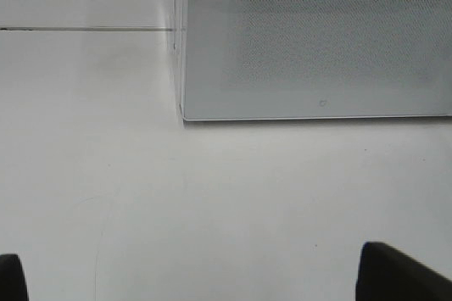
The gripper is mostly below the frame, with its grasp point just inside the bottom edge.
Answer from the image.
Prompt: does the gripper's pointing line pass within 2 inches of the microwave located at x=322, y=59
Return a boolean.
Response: False

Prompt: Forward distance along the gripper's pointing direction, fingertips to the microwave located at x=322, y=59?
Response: Around 15.5 inches.

